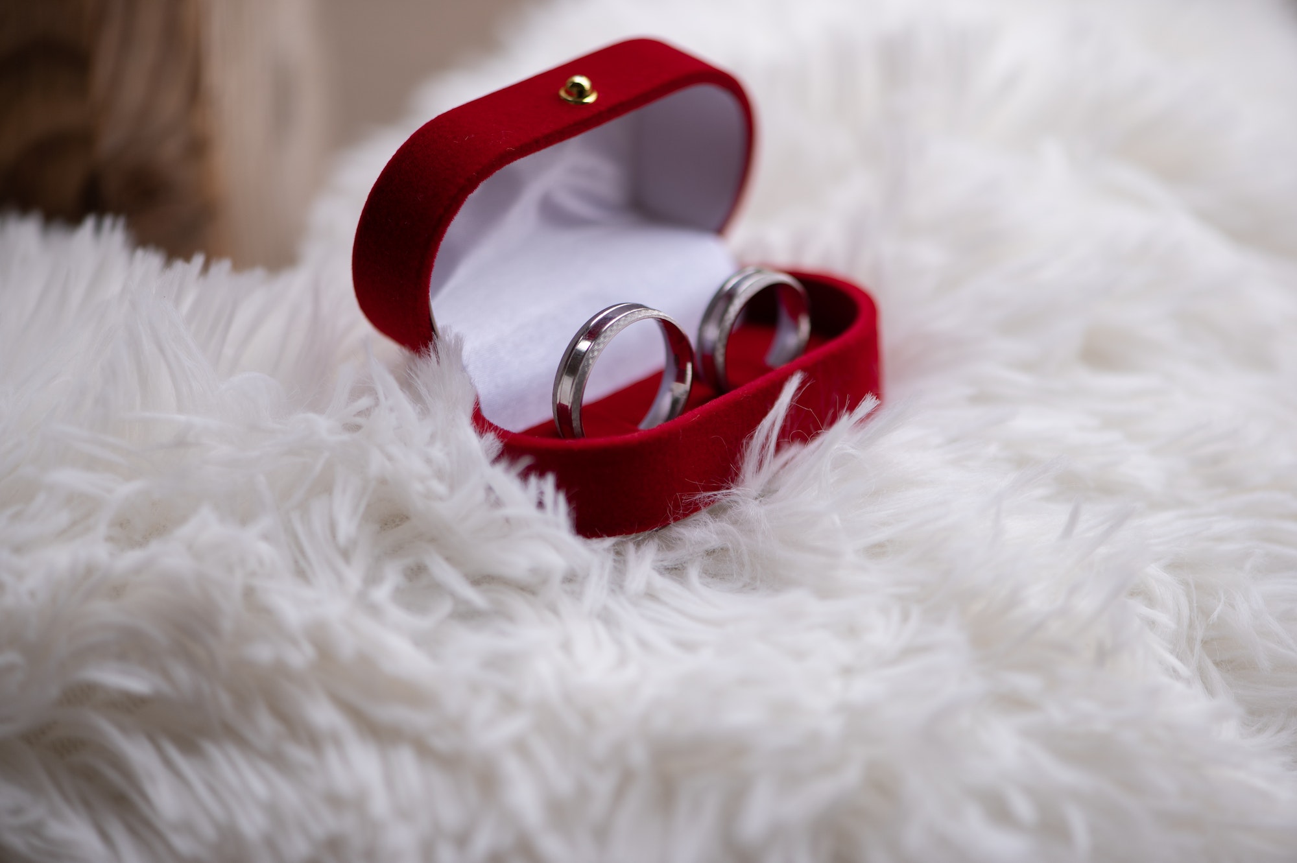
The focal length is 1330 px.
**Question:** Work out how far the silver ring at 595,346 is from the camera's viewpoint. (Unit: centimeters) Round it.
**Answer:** I'd estimate 20 cm.

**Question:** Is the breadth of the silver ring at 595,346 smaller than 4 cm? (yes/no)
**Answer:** yes

